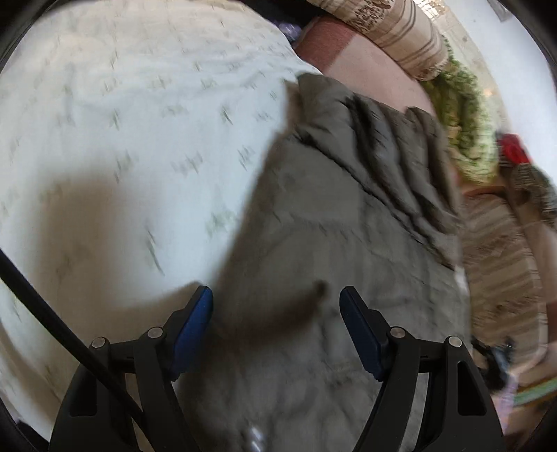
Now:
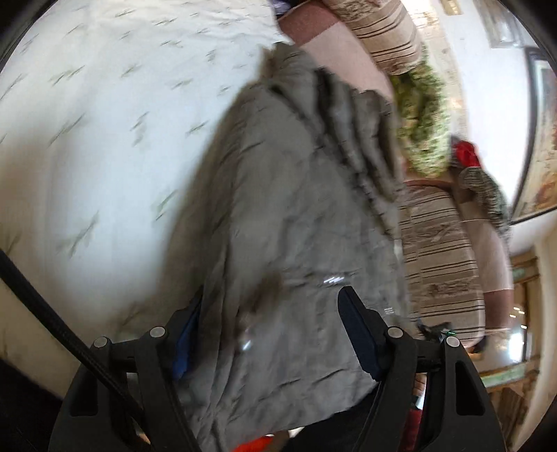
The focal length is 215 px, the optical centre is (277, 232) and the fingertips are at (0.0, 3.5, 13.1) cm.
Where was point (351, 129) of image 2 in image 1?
[399, 169]
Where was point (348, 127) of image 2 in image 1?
[396, 167]
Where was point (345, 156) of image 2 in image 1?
[396, 202]
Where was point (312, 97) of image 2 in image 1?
[351, 139]
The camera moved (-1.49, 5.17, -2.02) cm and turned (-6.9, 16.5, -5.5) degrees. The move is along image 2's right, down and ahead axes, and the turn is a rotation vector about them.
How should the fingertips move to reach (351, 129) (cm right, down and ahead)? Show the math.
Same point in image 1: (399, 169)
Lens distortion: too large to triangulate
Estimated depth ≈ 27.3 cm
Right of the camera ≈ 10.8 cm
Down from the camera ≈ -15.0 cm
From the fingertips = (right, down, depth) - fingertips = (10.8, -15.0, 27.3) - (0.0, 3.5, 13.1) = (10.8, -18.5, 14.2) cm
Between the fingers? no
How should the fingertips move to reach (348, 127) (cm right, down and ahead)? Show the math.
Same point in image 1: (396, 167)
Lens distortion: too large to triangulate
Estimated depth ≈ 26.7 cm
Right of the camera ≈ 10.1 cm
Down from the camera ≈ -15.0 cm
From the fingertips = (right, down, depth) - fingertips = (10.1, -15.0, 26.7) - (0.0, 3.5, 13.1) = (10.1, -18.5, 13.6) cm
Between the fingers? no
